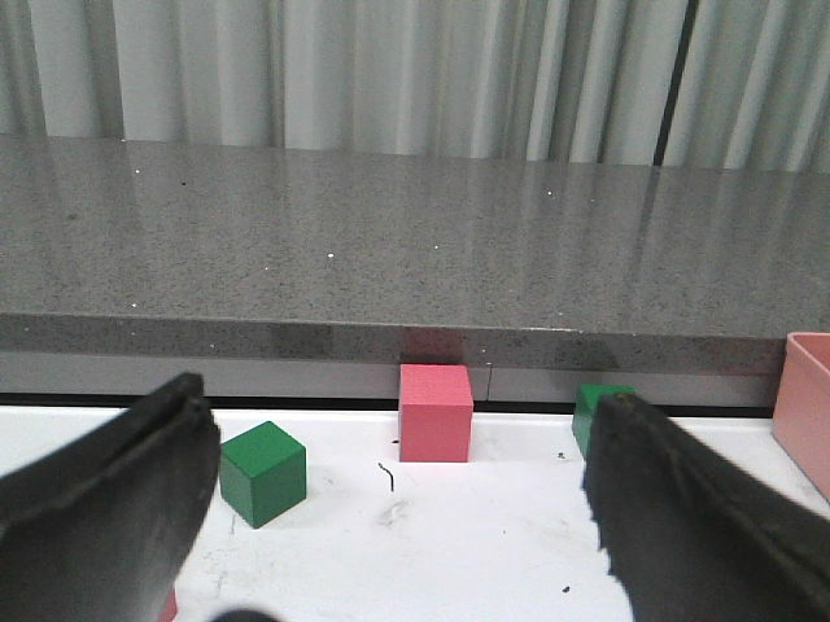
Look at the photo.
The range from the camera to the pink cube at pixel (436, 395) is 21 inches.
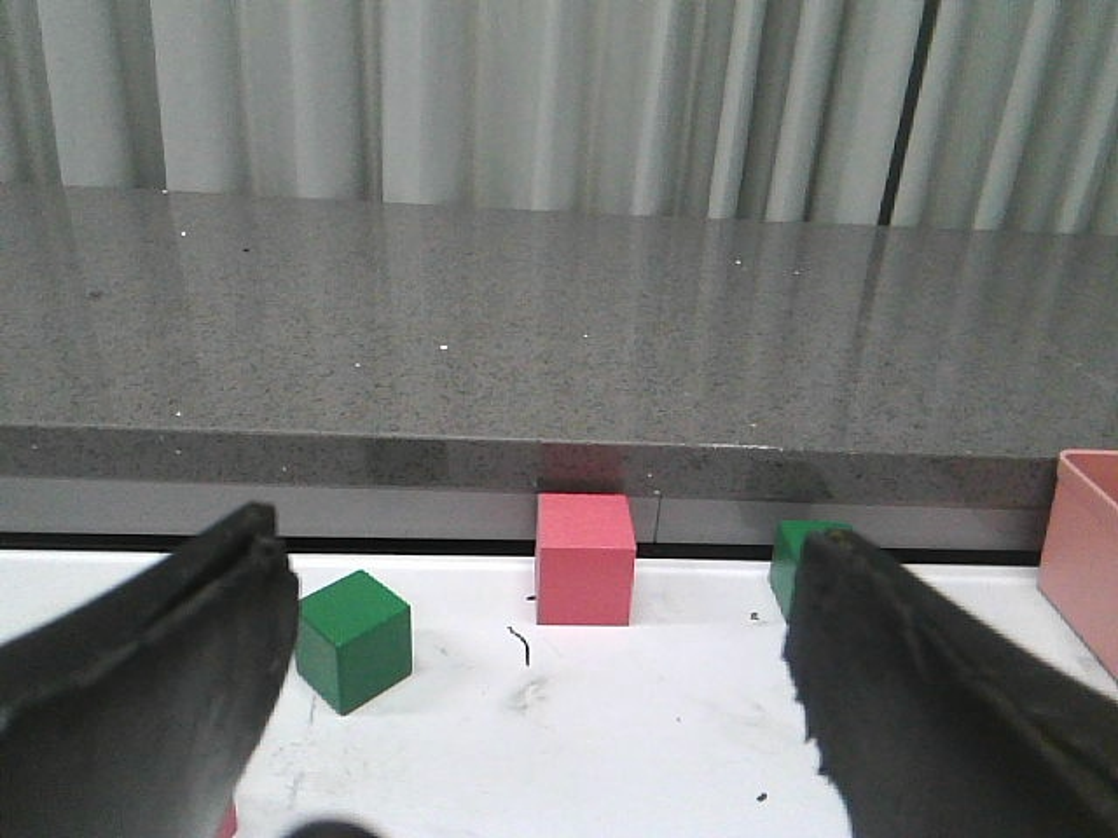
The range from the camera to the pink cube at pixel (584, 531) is 21 inches.
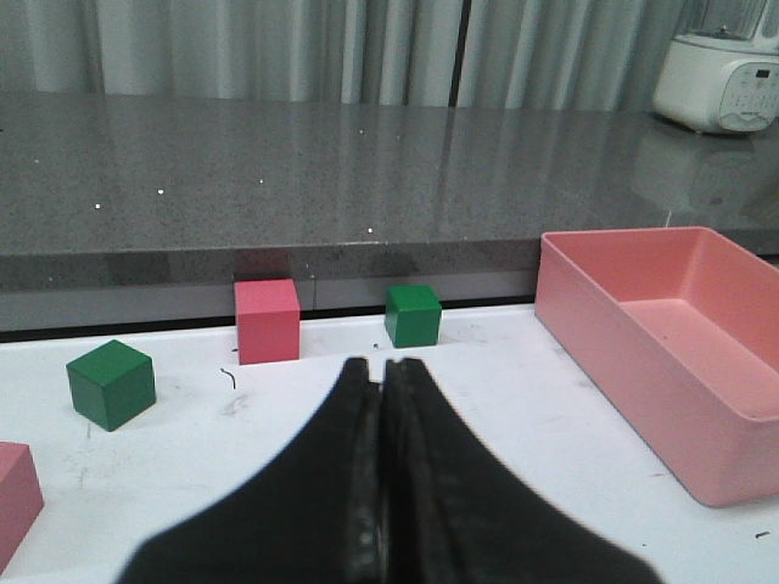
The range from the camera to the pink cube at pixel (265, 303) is 23 inches.
